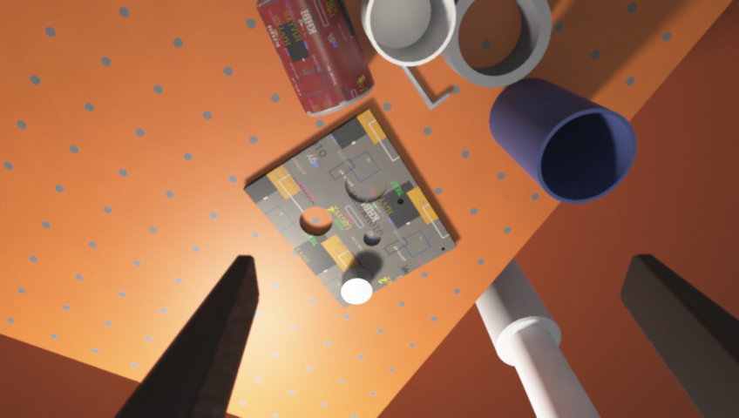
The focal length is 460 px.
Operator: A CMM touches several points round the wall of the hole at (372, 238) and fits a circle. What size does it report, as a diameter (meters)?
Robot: about 0.021 metres
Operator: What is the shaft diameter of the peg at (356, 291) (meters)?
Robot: about 0.037 metres
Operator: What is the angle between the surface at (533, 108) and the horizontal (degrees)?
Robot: about 90°
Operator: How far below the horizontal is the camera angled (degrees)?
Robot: about 64°
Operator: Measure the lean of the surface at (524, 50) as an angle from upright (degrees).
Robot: about 0°
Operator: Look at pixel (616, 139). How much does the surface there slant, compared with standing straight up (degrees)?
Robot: about 0°
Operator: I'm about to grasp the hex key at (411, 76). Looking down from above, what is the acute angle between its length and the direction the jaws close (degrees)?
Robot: about 53°
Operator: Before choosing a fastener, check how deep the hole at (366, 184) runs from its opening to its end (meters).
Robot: about 0.004 metres
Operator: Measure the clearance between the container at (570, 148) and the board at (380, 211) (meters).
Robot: about 0.099 metres
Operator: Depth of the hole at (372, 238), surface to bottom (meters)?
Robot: about 0.007 metres
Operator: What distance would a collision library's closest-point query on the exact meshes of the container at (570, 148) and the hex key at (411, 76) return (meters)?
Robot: about 0.049 metres
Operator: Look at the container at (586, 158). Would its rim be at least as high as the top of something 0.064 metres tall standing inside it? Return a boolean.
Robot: true
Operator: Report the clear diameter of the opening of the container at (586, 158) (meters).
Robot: about 0.077 metres
